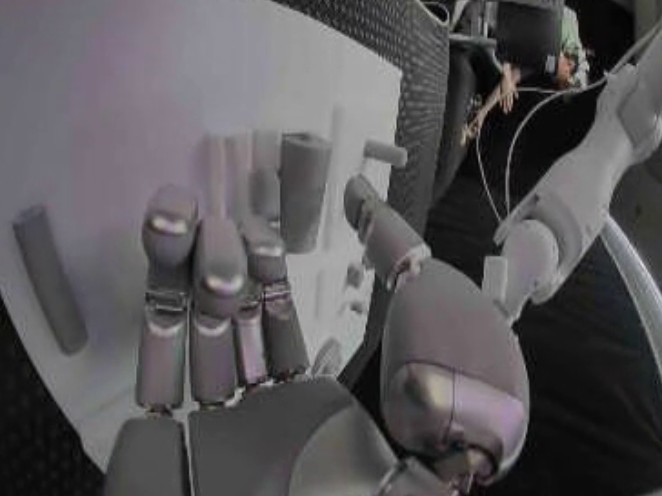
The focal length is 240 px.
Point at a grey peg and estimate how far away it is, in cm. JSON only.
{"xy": [300, 189], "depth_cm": 14.0}
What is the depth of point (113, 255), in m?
0.089
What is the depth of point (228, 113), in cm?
11.9
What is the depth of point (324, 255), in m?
0.235
